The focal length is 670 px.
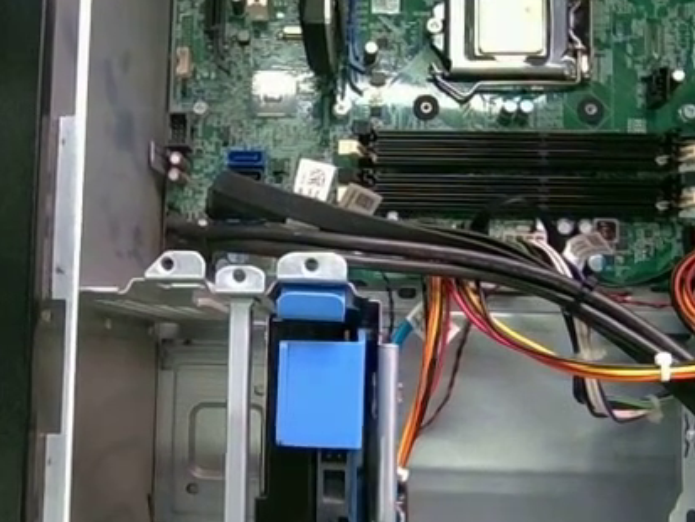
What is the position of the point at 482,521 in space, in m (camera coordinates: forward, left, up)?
(0.304, -0.063, -0.121)

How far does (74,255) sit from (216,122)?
172mm

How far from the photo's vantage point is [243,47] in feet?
1.054

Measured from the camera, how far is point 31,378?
0.478ft

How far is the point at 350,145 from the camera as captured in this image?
0.973 ft

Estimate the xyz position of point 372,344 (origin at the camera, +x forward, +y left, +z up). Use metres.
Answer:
(0.173, -0.006, -0.022)

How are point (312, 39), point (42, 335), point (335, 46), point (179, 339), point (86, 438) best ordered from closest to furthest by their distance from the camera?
point (42, 335) < point (86, 438) < point (312, 39) < point (335, 46) < point (179, 339)

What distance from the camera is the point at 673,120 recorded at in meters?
0.317

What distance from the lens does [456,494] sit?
306 millimetres

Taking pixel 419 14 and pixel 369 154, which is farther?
pixel 419 14

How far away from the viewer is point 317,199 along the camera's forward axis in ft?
0.788

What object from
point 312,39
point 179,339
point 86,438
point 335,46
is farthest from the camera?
point 179,339

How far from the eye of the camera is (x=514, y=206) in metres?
0.304

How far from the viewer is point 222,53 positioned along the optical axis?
0.317m

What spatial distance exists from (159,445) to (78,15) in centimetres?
20.5

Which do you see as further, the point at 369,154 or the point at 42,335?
the point at 369,154

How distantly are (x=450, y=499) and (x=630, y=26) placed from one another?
23.4cm

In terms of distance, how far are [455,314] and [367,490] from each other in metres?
0.163

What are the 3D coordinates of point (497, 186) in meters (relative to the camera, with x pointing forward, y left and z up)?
(0.306, -0.066, 0.033)

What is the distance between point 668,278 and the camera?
0.300m

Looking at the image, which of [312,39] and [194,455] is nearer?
[312,39]

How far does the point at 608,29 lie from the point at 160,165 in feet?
0.704

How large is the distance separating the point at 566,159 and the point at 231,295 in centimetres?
19.9
